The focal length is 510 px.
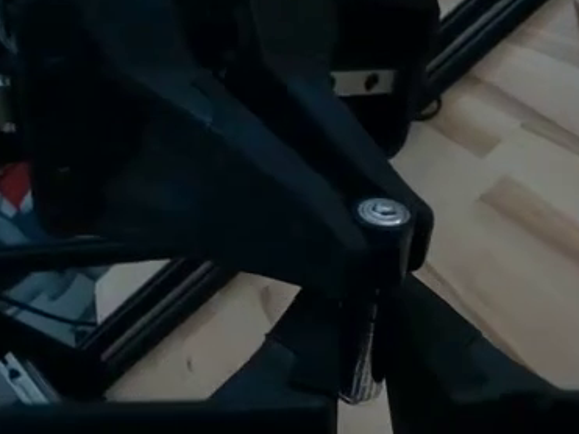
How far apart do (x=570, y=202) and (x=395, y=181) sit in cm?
32.1

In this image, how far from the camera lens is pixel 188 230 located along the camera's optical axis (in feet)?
0.327

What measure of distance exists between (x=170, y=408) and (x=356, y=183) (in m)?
0.058

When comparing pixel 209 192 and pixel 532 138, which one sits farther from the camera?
pixel 532 138

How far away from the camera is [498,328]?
1.086 feet

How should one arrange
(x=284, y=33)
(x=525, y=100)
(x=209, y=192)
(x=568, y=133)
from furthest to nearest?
(x=525, y=100), (x=568, y=133), (x=284, y=33), (x=209, y=192)

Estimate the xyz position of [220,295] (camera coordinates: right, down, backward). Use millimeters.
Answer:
(-69, 79, -518)

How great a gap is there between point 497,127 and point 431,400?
0.415m

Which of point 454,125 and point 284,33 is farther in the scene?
point 454,125

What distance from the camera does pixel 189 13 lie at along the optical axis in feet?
0.431

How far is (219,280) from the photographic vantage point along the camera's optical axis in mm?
523

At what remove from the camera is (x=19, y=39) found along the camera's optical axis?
0.315 ft

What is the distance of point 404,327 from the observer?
7.9 centimetres

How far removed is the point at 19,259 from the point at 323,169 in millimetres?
407

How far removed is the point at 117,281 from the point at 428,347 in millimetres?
601

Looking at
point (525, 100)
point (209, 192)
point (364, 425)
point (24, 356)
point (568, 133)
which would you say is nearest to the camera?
point (209, 192)

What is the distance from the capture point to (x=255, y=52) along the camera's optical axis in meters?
0.113

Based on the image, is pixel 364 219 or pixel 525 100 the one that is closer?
pixel 364 219

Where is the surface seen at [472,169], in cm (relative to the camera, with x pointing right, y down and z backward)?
(15.4, -4.0, -42.4)

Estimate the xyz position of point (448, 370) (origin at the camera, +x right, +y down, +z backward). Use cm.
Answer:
(2.0, 2.0, -6.5)

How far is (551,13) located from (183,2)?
1.531 ft

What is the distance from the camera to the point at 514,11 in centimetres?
48.6

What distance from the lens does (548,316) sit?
1.039 ft
